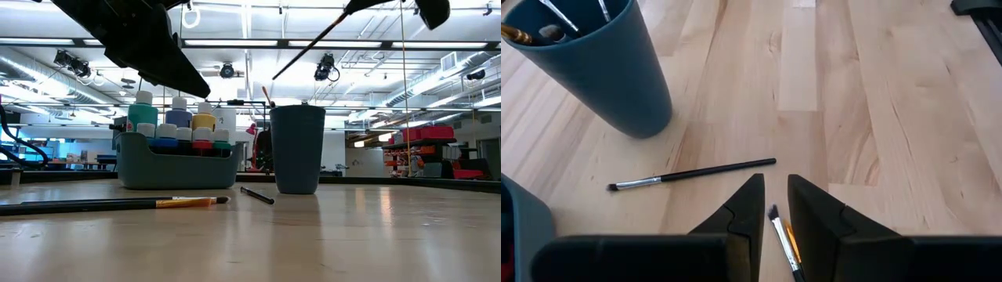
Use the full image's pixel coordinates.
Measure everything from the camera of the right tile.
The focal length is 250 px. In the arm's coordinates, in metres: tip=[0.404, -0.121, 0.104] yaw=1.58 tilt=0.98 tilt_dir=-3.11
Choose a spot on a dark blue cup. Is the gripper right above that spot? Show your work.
Dark blue cup: at (595, 71)
Spot straight below the gripper: (773, 250)
Error right in the picture ≈ -0.120 m
Error up in the picture ≈ 0.095 m
Picture right, in the arm's axes = (cos(yaw), sin(yaw)) = (cos(1.58), sin(1.58)) = (-0.009, 1.000)
Picture up, in the arm's axes = (-sin(yaw), cos(yaw)) = (-1.000, -0.009)
Move = error right * picture right + error up * picture up = -0.120 * (-0.009, 1.000) + 0.095 * (-1.000, -0.009) = (-0.094, -0.121) m
New position = tip + move = (0.404, -0.121) + (-0.094, -0.121) = (0.310, -0.242) m
Distance to move = sqrt((-0.094)^2 + (-0.121)^2) = 0.153 m
Lined up (within 0.02 m)? 0.153 >= 0.02, so no
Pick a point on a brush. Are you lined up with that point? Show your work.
Brush: at (692, 173)
Spot straight below the gripper: (773, 250)
Error right in the picture ≈ -0.071 m
Error up in the picture ≈ 0.068 m
Picture right, in the arm's axes = (cos(yaw), sin(yaw)) = (cos(1.58), sin(1.58)) = (-0.009, 1.000)
Picture up, in the arm's axes = (-sin(yaw), cos(yaw)) = (-1.000, -0.009)
Move = error right * picture right + error up * picture up = -0.071 * (-0.009, 1.000) + 0.068 * (-1.000, -0.009) = (-0.067, -0.072) m
New position = tip + move = (0.404, -0.121) + (-0.067, -0.072) = (0.337, -0.193) m
Distance to move = sqrt((-0.067)^2 + (-0.072)^2) = 0.098 m
Lined up (within 0.02 m)? 0.098 >= 0.02, so no
